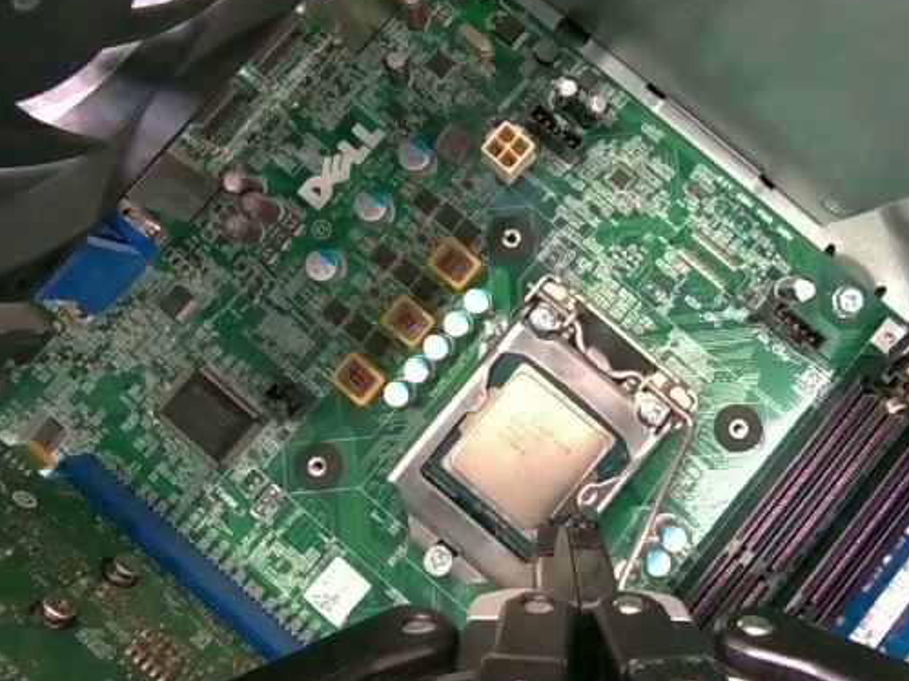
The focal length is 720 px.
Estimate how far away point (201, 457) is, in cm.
18.3
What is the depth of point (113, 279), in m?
0.179
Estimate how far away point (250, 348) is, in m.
0.186
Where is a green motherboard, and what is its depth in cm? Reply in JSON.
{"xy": [288, 306], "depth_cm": 18.7}
